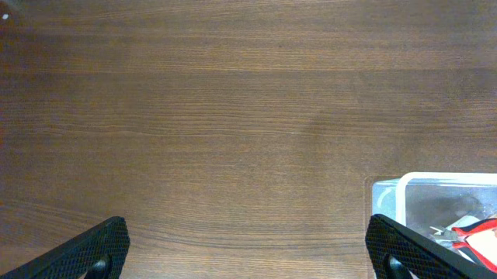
Say how far the tool tip is from the pliers.
The distance separating the pliers from the fingertips is 0.382 m.
